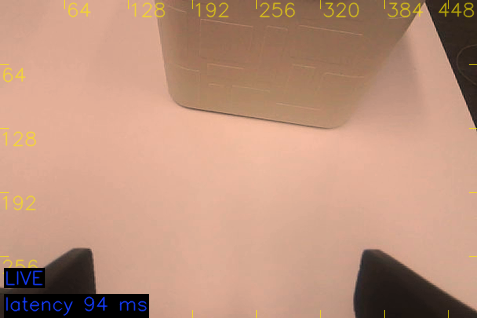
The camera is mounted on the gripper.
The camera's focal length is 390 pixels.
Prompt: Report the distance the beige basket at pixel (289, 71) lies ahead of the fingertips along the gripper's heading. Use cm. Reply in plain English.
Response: Approx. 29.3 cm.

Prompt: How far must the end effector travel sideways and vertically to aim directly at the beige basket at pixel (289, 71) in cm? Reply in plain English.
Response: You'd go 6.8 cm right and 3.0 cm up.

